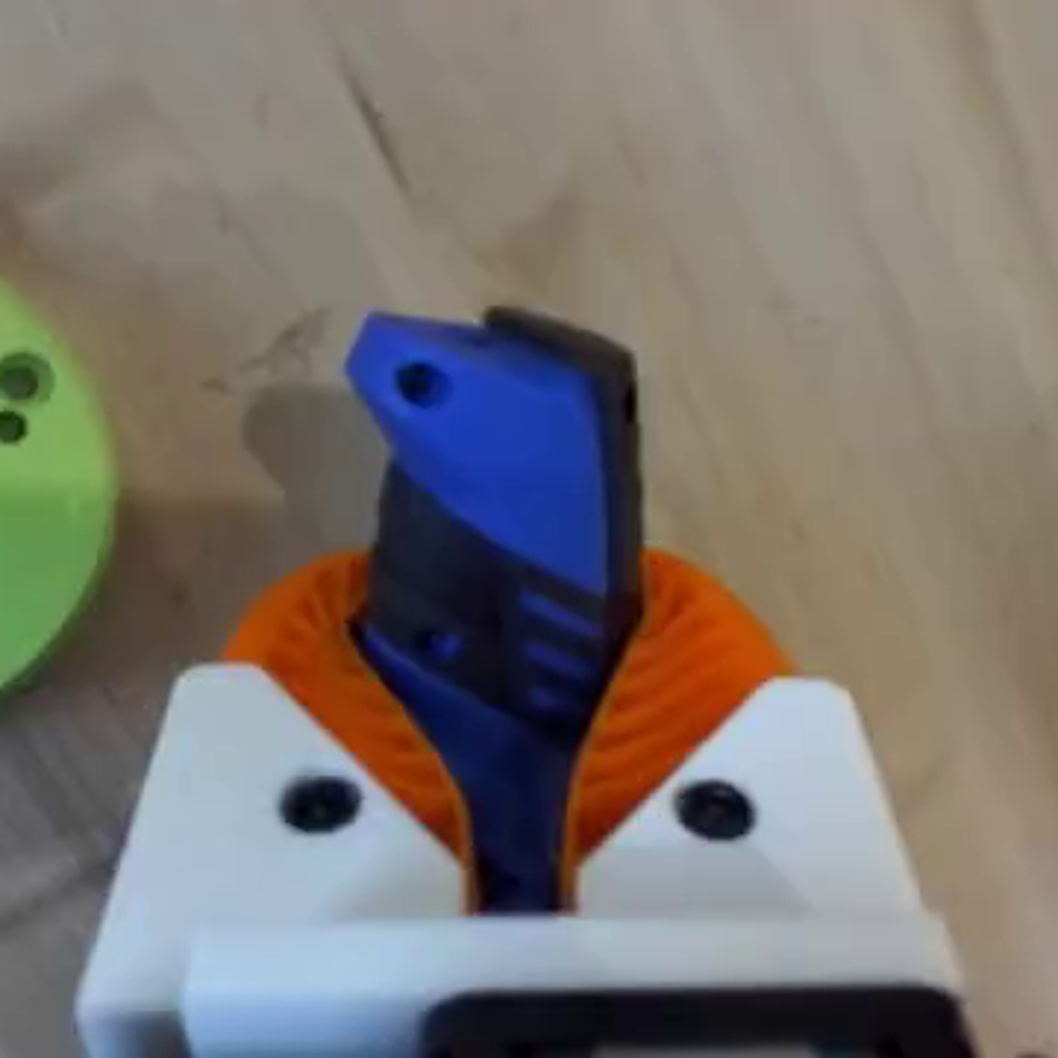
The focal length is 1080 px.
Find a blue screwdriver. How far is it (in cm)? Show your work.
Pixel: (504, 574)
Edge pixels: (362, 611), (639, 608)
Size in the image = sqrt((639 - 362)**2 + (611 - 608)**2) = 277 px
True size ~ 4.5 cm
Distance = focal length * true size / size in the image = 1080 * 4.5 / 277 = 17.5 cm
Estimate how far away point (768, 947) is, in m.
0.113
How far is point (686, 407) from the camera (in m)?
0.307
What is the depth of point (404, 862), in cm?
13.3
